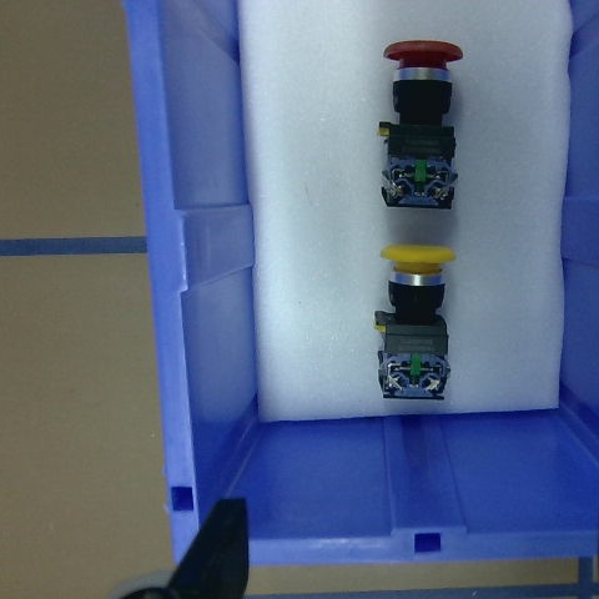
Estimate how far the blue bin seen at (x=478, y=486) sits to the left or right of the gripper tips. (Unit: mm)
30 millimeters to the right
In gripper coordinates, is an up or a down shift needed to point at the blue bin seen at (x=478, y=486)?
down
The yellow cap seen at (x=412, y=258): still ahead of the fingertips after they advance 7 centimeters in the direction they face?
yes
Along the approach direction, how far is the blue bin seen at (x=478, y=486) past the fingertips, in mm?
about 101 millimeters
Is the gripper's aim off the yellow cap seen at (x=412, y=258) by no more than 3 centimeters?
no
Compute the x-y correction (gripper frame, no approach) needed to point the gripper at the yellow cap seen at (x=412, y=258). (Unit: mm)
1 millimeter to the right and 64 millimeters up
